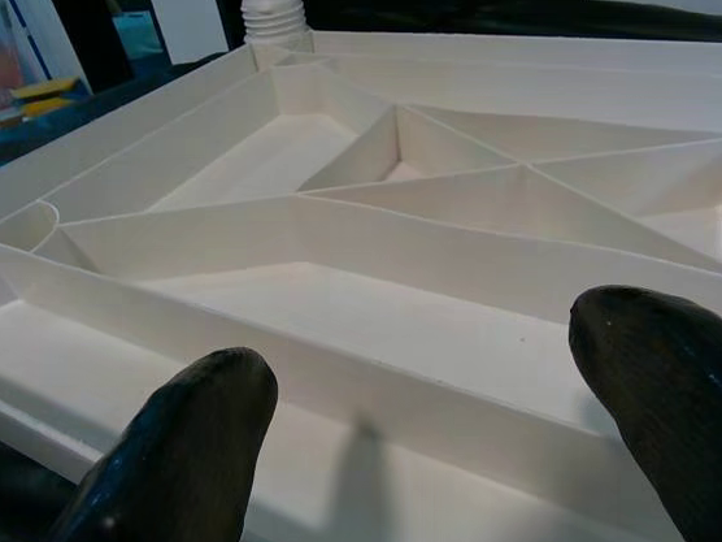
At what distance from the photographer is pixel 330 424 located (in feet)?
0.52

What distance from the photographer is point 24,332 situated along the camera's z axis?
0.21m

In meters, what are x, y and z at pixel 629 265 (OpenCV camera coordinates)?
(0.078, -0.002, 0.150)

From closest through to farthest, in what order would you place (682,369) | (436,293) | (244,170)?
(682,369)
(436,293)
(244,170)

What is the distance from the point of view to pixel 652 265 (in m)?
0.15

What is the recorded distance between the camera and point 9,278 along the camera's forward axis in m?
0.21

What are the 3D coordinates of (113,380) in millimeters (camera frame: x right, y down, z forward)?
(-87, 38, 185)

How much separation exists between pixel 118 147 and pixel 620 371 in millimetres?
268

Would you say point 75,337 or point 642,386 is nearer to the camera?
point 642,386

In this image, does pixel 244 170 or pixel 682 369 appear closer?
pixel 682 369

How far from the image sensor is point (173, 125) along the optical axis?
28.0 centimetres

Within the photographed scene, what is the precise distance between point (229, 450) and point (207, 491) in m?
0.01

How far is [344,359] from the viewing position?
14.2cm

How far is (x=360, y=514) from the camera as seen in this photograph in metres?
0.14

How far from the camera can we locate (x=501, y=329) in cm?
17.4

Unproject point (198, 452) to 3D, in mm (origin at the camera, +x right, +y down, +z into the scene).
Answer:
(-23, 25, 73)

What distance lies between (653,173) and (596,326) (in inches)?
5.35

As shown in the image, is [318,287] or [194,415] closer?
[194,415]

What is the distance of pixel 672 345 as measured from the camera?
0.240ft

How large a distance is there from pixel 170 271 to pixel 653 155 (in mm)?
198

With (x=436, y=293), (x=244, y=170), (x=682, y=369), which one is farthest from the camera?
(x=244, y=170)

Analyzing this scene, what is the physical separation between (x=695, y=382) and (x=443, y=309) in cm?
11.9

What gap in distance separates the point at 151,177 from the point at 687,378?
10.31 inches
